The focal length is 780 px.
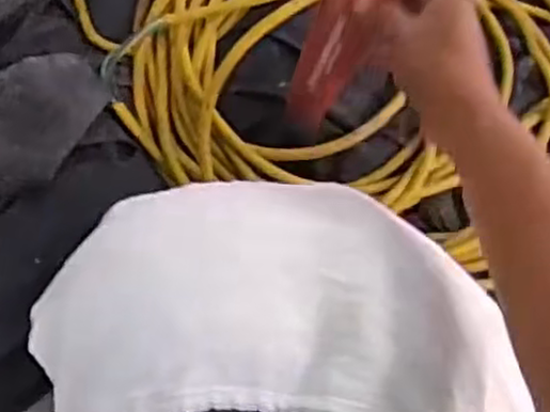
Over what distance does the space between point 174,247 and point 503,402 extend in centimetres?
24.4

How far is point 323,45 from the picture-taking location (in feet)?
1.974

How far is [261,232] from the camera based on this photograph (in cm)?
50.9

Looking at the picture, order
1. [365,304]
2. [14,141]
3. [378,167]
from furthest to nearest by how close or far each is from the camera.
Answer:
[378,167] > [14,141] > [365,304]

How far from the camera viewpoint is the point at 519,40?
85.9 cm

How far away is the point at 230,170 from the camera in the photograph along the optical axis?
71.1 cm

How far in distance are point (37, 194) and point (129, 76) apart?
146 millimetres

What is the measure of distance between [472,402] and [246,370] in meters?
0.151

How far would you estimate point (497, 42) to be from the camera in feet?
2.721

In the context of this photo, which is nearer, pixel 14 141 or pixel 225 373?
pixel 225 373

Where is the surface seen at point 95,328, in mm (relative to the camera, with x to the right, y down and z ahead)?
(-119, 81, 508)

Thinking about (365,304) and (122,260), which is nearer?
(365,304)

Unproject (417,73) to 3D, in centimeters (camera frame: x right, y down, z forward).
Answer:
(9.6, -9.0, 53.3)

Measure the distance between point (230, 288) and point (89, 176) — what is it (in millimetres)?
249

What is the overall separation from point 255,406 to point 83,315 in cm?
13.5

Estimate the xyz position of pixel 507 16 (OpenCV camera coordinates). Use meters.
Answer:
(0.255, -0.208, 0.865)

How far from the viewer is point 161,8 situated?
745mm

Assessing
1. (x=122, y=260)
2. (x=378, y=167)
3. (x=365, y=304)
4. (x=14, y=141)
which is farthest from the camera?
(x=378, y=167)

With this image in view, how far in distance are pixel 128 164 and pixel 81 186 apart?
48mm

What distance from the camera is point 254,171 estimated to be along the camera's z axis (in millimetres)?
710

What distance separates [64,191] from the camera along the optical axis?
0.681 meters

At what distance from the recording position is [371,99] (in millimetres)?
774
